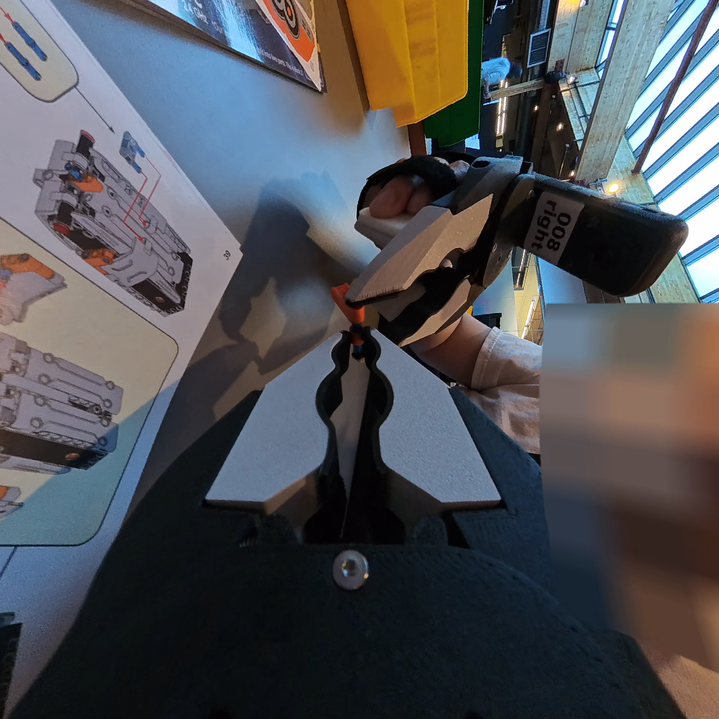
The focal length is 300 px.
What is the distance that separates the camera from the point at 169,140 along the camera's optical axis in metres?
0.111

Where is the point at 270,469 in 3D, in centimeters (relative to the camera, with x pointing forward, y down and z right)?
(7.1, 2.6, -2.1)

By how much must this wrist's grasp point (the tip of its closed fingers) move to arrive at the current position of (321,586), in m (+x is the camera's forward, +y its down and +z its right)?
(-0.105, 0.051, -0.006)

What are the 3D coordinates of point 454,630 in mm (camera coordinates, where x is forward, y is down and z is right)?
(43, 39, 14)

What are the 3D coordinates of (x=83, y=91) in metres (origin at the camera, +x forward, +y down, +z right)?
(0.086, -0.076, -0.079)

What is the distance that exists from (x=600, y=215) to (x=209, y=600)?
23.8 centimetres

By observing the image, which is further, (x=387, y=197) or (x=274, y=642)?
(x=387, y=197)

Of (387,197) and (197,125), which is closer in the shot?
(197,125)

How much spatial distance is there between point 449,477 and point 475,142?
4253 mm

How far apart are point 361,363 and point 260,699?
28.2cm

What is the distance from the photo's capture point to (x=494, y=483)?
68 millimetres

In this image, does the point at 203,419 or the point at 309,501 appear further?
the point at 203,419

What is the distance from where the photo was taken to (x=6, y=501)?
6.9 cm

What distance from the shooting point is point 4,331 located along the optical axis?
0.231ft

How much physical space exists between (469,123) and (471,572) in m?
0.741

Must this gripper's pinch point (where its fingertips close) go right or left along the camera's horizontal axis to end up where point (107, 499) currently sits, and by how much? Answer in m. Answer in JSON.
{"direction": "left", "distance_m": 0.073}

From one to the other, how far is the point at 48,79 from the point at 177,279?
5.7 cm

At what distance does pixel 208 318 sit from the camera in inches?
5.05

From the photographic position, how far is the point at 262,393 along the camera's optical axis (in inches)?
3.72

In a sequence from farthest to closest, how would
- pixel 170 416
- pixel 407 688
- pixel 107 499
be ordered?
pixel 170 416, pixel 107 499, pixel 407 688

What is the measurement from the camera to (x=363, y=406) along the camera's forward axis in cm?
32.5

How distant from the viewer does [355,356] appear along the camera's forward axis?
0.489 feet

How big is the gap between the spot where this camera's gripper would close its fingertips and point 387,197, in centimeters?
7.5

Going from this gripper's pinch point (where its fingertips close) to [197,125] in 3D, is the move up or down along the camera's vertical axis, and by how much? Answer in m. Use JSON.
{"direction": "up", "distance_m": 0.081}

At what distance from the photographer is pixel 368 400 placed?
1.087 feet

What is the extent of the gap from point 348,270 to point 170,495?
244 millimetres

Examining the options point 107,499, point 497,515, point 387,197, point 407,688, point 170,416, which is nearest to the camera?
point 407,688
